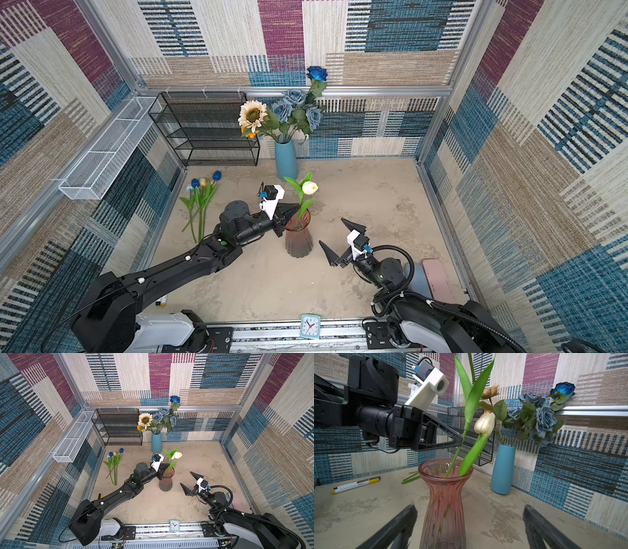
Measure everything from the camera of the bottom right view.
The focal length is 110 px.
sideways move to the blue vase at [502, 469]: right by 15.5 cm
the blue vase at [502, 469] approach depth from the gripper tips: 34.2 cm
